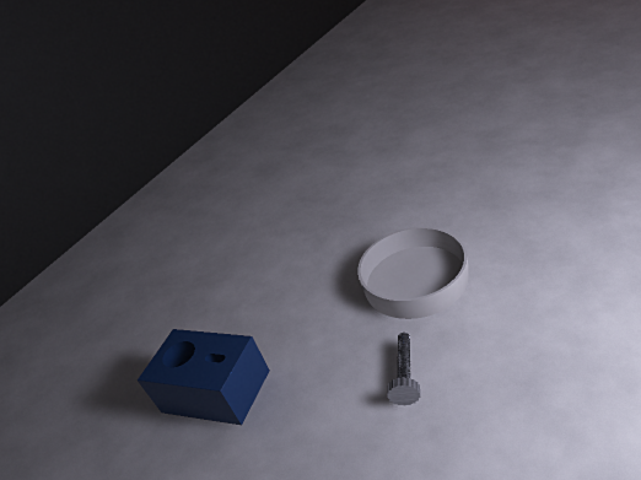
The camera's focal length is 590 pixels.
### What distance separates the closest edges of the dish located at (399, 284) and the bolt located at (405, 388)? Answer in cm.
3.4

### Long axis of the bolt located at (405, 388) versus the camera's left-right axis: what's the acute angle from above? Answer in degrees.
83

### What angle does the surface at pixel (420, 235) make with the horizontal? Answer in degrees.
86

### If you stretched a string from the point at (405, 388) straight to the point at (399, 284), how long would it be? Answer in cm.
15.7

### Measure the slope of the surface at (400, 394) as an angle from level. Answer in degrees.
90

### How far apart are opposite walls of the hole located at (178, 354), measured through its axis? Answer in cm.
3.2

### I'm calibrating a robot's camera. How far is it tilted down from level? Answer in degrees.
36

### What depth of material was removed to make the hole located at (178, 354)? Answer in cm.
2.3

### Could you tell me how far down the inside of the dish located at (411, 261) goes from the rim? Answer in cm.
2.5

